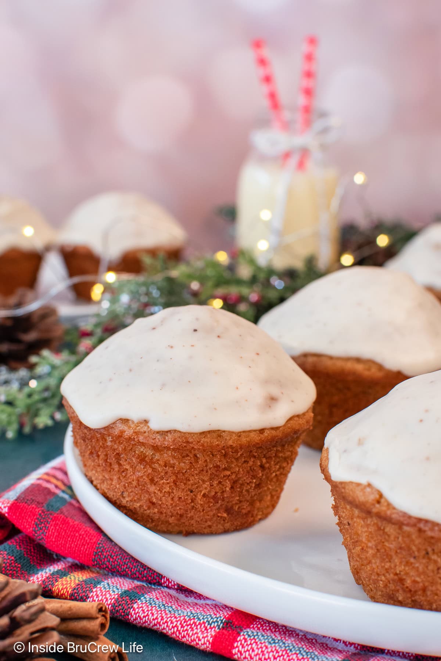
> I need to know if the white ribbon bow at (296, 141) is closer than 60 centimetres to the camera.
no
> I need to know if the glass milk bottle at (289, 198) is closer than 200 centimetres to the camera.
yes
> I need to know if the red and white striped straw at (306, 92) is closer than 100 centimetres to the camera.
yes
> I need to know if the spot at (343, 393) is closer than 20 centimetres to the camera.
no
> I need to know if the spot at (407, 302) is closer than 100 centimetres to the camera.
yes
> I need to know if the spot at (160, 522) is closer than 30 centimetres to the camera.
no
